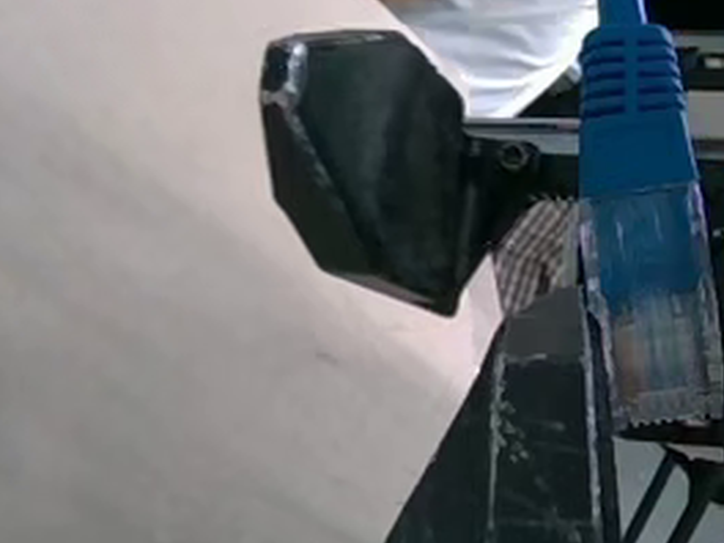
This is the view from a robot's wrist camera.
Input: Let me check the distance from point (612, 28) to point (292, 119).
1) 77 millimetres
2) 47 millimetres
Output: 2)
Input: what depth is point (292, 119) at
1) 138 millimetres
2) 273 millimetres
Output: 1)
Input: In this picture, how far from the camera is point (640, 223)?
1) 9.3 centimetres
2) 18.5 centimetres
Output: 1)
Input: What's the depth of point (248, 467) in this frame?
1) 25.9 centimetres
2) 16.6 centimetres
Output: 1)
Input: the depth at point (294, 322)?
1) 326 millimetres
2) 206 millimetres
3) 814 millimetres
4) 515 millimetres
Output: 1)
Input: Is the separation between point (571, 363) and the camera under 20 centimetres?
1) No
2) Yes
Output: 2)
